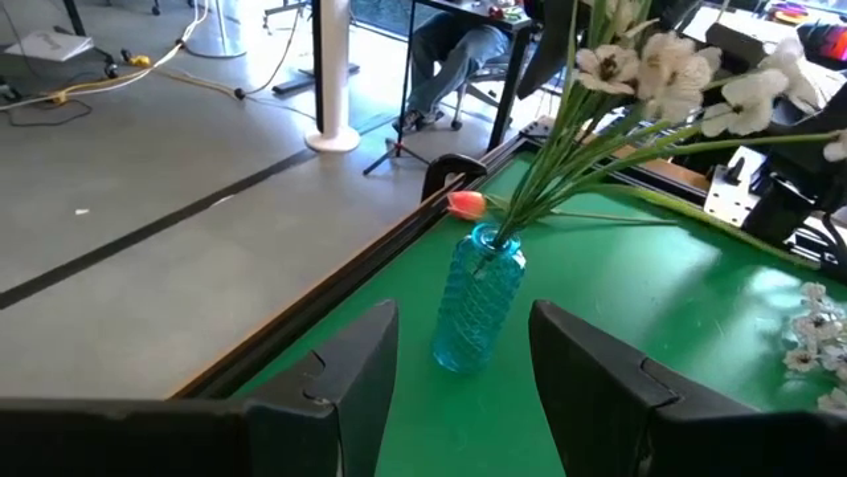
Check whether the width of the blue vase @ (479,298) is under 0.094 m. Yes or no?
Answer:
yes
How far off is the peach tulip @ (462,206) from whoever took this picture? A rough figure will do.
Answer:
0.52 m
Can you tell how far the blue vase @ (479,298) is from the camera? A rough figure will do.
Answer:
0.31 m
